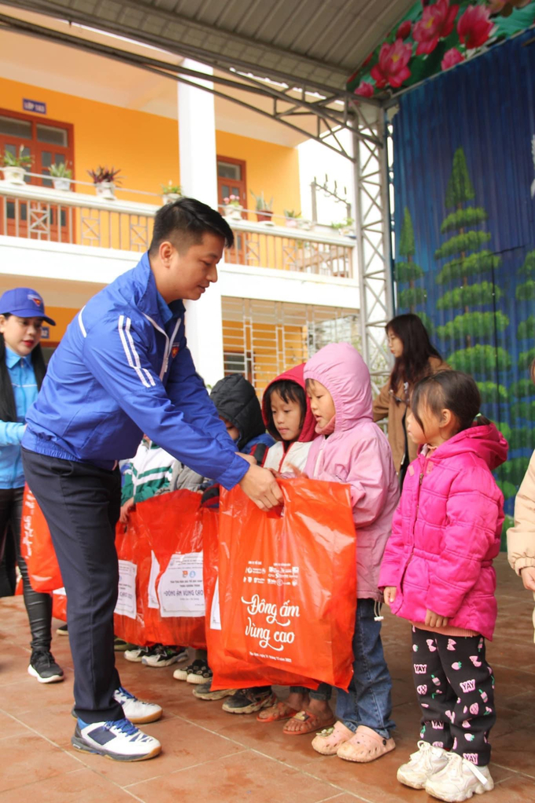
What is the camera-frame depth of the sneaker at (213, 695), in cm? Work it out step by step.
Edges: (196, 685), (231, 695)
True size across the line of sight ≈ 14.4 cm
Size in pixels = √((231 − 196)² + (695 − 685)²) = 36 px
Focal length ≈ 770 px
Distance = focal length × true size ÷ size in pixels = 770 × 14.4 ÷ 36 = 308.0 cm
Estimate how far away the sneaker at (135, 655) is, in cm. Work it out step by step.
Edges: (124, 651), (148, 652)
True size across the line of sight ≈ 11.6 cm
Size in pixels = √((148 − 124)² + (652 − 651)²) = 24 px
Distance = focal length × true size ÷ size in pixels = 770 × 11.6 ÷ 24 = 372.2 cm
